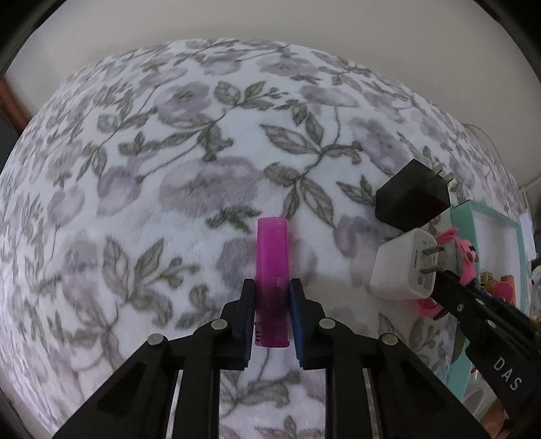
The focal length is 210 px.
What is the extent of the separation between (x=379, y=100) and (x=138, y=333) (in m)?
0.35

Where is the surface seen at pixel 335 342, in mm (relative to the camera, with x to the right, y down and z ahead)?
(25, 42, 68)

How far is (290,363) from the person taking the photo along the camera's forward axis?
0.382 feet

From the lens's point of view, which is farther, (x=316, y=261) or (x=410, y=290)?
(x=316, y=261)

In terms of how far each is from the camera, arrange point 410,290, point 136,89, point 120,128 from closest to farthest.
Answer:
point 410,290 → point 120,128 → point 136,89

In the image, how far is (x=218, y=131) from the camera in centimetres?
16.2

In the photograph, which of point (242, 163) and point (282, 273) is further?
point (242, 163)

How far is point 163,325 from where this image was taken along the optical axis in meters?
0.12

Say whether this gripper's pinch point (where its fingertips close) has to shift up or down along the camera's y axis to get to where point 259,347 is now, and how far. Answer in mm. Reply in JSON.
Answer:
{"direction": "down", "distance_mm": 39}

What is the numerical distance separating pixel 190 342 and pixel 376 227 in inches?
5.82

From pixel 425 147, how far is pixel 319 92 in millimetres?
144

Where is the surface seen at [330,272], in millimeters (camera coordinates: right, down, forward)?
(41, 28, 136)

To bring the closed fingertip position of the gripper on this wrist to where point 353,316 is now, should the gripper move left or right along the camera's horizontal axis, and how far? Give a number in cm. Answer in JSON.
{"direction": "right", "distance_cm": 5.9}

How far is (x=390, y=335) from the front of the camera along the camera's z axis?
0.07 meters

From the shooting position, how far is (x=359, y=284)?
13.5 centimetres

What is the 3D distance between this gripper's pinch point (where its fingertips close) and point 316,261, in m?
0.04

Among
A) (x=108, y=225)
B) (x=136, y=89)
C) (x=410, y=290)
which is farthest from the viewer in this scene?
(x=136, y=89)

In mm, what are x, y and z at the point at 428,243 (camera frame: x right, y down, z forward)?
(102, 7, 105)

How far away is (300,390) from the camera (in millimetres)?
111

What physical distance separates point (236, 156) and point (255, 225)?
60mm

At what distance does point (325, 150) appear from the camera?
0.539 ft

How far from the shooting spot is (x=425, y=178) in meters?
0.11

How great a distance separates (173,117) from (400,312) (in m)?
0.27

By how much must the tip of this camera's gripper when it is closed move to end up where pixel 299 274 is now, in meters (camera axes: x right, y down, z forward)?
(0.020, -0.007, 0.004)

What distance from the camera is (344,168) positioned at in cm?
16.1

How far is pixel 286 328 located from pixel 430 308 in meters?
0.11

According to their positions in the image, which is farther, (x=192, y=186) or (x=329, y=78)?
(x=329, y=78)
